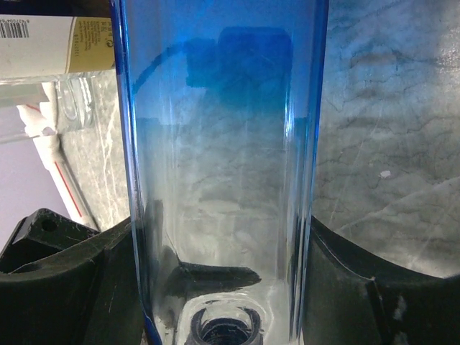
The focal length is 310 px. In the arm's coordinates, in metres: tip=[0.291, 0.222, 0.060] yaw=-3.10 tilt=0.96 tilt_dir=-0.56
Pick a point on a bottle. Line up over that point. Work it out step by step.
Bottle: at (219, 59)
Going straight down, the gripper lands at: (289, 184)
Offset right in the image: about 0.027 m (as if seen from straight overhead; perspective puts the point's pixel left of the landing spot)
Offset up in the image: about 0.070 m
Image right, in the arm's axes = (cos(yaw), sin(yaw)) = (cos(-3.10), sin(-3.10)) = (-0.999, -0.042)
Image up, in the arm's axes = (-sin(yaw), cos(yaw)) = (0.042, -0.999)
Move = offset right * image right + offset up * image up = 0.027 * (-0.999, -0.042) + 0.070 * (0.042, -0.999) = (-0.024, -0.071) m
Goal = tip + move = (0.291, 0.222) + (-0.024, -0.071) = (0.267, 0.151) m
Distance to move = sqrt((-0.024)^2 + (-0.071)^2) = 0.075 m
Lined up before moving (within 0.02 m)? 0.075 >= 0.02, so no
